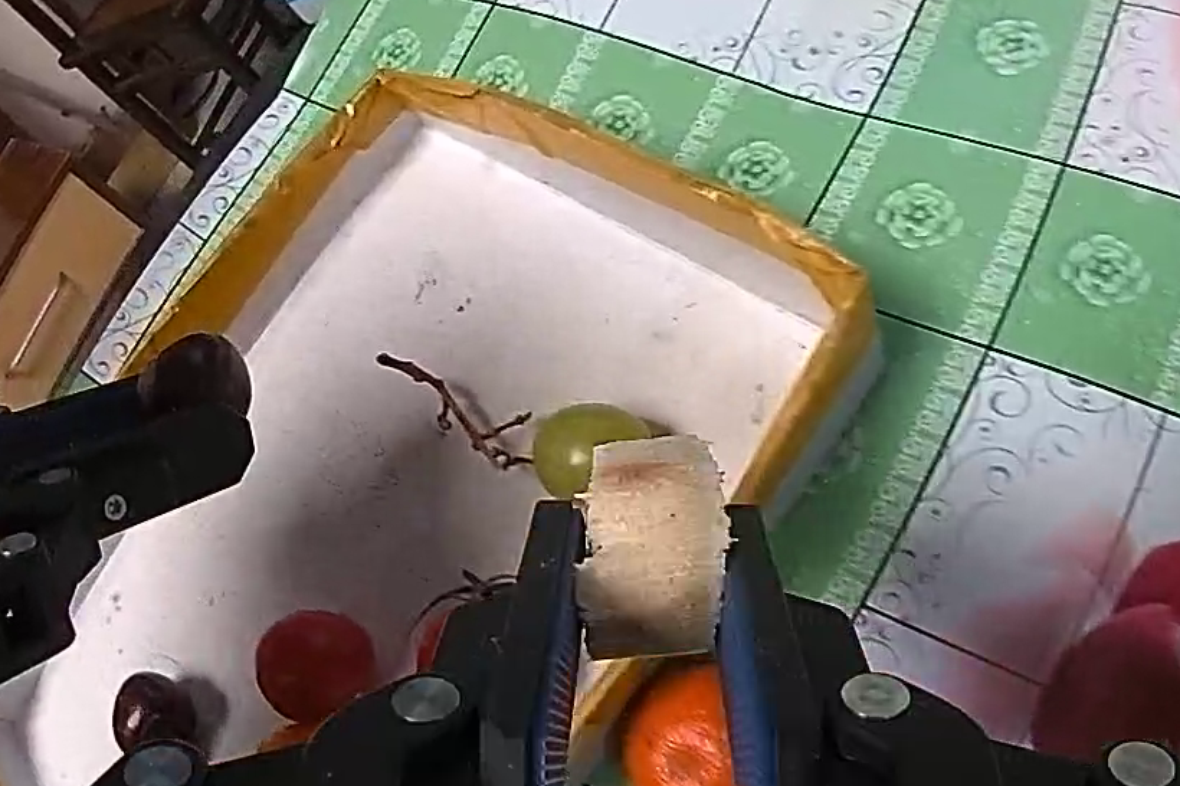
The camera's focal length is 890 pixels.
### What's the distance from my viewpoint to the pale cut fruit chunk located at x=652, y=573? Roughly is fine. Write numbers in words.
eleven centimetres

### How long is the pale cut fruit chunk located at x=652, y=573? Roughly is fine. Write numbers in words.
three centimetres

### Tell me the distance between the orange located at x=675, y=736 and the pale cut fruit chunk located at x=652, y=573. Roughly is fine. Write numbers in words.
seven centimetres

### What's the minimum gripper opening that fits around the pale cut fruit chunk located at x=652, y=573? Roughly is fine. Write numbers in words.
two centimetres

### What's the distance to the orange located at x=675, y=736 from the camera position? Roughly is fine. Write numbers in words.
sixteen centimetres

